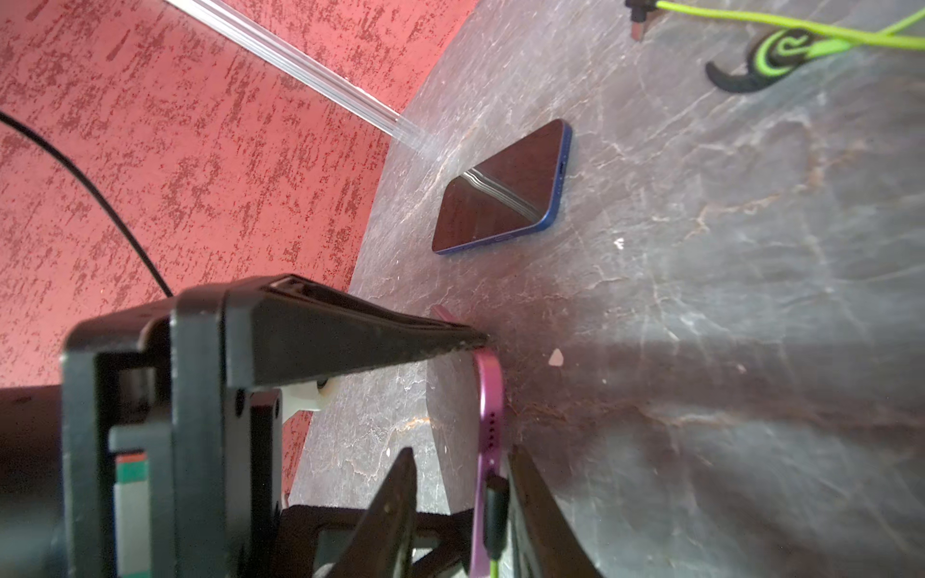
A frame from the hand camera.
What's the vertical misalignment between the gripper heading and the earphone plug at (x=495, y=500), seen in the wrist cam? Measure in cm. Answer in JSON. Use signs: + is up. -> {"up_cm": -1.3}
From the jaws, how far left or right is the earphone plug at (x=495, y=500)? Measure in cm. Answer in JSON. Count right as positive. -> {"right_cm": 1.2}
